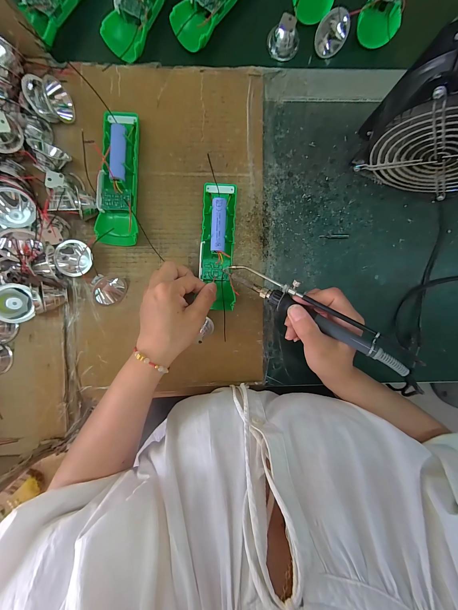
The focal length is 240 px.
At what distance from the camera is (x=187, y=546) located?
0.526 ft

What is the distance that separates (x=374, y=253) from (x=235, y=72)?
29.3 centimetres

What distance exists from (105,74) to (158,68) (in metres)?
0.065

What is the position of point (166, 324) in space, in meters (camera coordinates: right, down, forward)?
(-0.063, 0.020, 0.246)

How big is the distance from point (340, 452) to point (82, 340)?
323 mm

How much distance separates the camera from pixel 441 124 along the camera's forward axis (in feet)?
0.699

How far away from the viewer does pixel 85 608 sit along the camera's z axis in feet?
0.420

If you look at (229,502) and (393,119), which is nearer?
(229,502)

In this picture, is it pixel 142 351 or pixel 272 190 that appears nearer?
pixel 142 351

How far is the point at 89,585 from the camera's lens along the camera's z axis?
135mm

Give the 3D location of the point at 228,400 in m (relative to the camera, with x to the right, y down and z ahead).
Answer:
(-0.001, 0.106, 0.269)

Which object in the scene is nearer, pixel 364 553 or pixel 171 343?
pixel 364 553

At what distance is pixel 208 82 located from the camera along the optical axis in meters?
0.302

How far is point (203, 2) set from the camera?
283 millimetres

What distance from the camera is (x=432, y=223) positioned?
12.84 inches

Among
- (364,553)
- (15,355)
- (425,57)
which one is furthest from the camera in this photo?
(15,355)

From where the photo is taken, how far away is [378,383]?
11.41 inches

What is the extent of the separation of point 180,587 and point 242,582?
0.123 feet

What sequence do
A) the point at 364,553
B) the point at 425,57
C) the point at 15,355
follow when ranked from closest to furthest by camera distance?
1. the point at 364,553
2. the point at 425,57
3. the point at 15,355

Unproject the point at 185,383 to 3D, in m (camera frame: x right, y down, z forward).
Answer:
(-0.060, 0.108, 0.332)

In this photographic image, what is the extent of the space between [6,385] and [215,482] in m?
0.294

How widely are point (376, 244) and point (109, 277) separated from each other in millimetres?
364

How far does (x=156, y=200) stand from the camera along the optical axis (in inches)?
12.54
